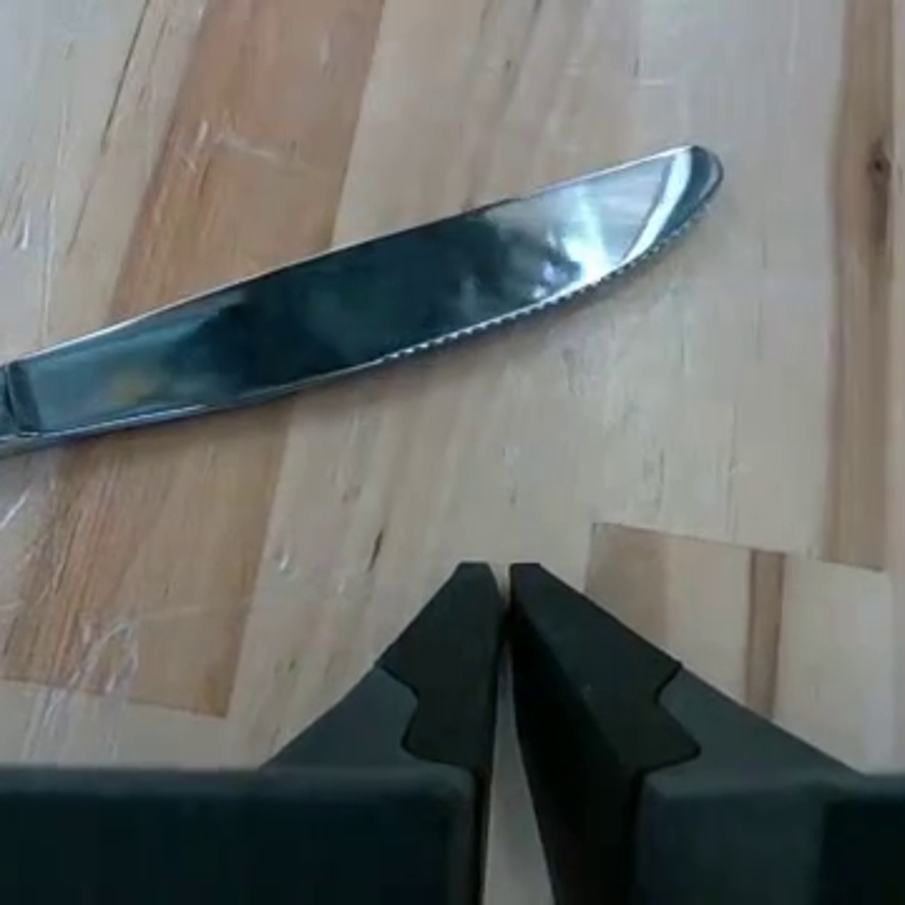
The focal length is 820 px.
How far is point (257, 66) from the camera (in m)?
0.124
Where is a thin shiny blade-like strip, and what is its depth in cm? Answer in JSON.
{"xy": [438, 280], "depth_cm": 11.1}
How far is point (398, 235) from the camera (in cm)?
11.1
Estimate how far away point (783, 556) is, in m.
0.108
